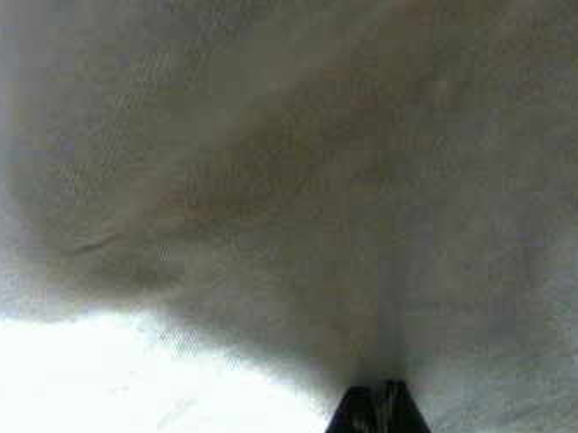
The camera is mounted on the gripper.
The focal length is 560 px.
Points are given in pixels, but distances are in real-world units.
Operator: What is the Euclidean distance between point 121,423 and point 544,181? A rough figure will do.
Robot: 9 centimeters
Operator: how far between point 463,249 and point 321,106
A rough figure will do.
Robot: 3 centimeters
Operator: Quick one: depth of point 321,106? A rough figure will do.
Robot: 8 centimeters
